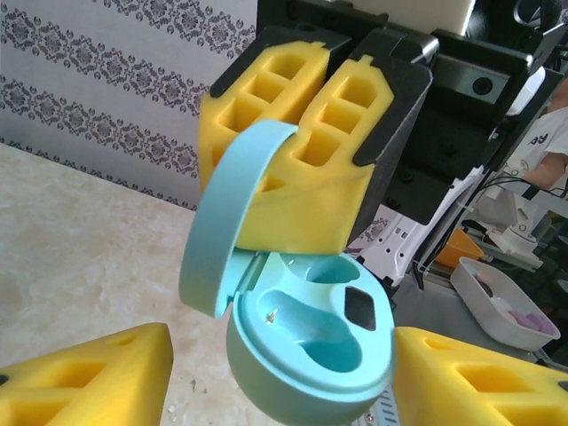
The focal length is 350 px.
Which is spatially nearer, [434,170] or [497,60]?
[497,60]

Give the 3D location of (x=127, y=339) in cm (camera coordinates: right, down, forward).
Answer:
(-3.4, 2.8, 7.9)

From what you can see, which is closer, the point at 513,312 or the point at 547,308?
the point at 513,312

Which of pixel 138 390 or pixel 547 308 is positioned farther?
pixel 547 308

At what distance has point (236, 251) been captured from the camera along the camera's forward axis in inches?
3.70

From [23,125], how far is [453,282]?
1.066 m

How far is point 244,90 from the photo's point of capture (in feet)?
0.341

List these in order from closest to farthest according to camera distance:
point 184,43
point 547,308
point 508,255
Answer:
point 184,43 < point 508,255 < point 547,308

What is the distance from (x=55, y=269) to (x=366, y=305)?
510 millimetres

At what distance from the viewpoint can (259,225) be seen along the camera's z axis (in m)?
0.090

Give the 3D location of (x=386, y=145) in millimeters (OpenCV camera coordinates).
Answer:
(28, -18, 89)

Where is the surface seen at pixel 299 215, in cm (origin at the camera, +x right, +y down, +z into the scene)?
(0.6, 0.0, 9.0)

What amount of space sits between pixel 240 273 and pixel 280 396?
0.103 ft

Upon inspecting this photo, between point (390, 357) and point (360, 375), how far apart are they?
0.013m

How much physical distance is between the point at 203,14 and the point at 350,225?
67.5 centimetres

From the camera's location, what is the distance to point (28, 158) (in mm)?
673

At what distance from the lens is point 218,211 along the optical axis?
67 mm

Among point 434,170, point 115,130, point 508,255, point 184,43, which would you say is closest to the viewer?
point 434,170

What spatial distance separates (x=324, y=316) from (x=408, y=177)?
0.080 m

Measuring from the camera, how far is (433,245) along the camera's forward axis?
81.5 cm

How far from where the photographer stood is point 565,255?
2.610 meters

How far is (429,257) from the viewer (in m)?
0.837

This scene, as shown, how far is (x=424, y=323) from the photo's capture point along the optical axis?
703 mm
